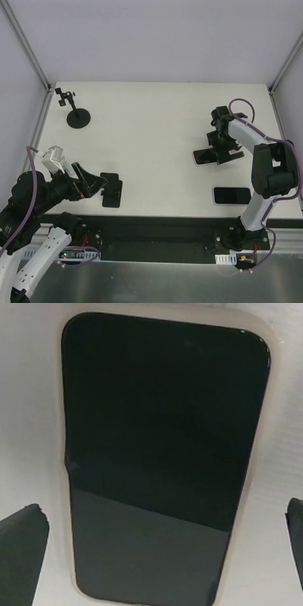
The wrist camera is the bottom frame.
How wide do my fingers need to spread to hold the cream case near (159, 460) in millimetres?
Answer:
75 millimetres.
